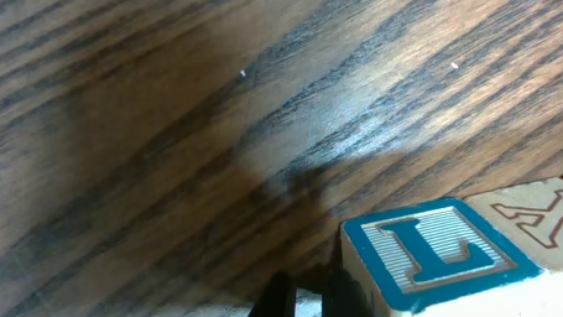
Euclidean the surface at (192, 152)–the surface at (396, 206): 0.048m
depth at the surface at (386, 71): 0.080m
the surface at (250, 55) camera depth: 0.074m
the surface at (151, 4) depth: 0.068m
